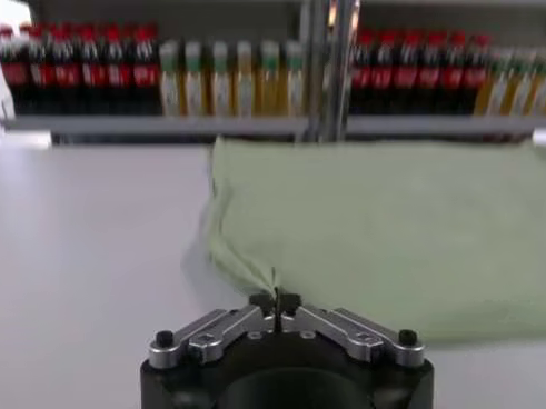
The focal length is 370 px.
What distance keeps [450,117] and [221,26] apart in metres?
0.82

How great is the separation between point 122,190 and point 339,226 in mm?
247

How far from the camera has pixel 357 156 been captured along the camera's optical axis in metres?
0.56

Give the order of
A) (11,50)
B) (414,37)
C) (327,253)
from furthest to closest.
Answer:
(414,37), (11,50), (327,253)

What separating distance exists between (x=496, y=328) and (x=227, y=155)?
0.38 m

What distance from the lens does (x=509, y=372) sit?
0.22m

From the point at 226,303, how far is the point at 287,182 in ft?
0.73

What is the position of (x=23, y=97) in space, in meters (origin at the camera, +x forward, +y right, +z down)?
(1.009, -0.715, -0.307)

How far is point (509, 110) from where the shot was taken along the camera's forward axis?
1.19m

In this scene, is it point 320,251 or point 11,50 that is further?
point 11,50

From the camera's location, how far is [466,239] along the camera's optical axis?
35.5 cm

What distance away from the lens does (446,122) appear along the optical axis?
1.15m

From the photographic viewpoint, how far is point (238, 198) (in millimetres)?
406

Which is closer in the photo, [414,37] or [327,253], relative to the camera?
[327,253]

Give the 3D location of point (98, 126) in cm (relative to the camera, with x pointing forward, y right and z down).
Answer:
(103.7, -50.8, -22.7)

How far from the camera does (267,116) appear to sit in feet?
3.65

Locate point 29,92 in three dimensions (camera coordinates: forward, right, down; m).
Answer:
(1.005, -0.696, -0.319)

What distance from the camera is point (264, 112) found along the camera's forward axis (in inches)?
43.60

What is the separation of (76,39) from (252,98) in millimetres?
515

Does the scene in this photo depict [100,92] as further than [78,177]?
Yes

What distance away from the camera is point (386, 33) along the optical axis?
1104 mm

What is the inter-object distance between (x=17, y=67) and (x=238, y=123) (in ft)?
2.06

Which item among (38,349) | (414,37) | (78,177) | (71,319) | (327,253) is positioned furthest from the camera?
(414,37)
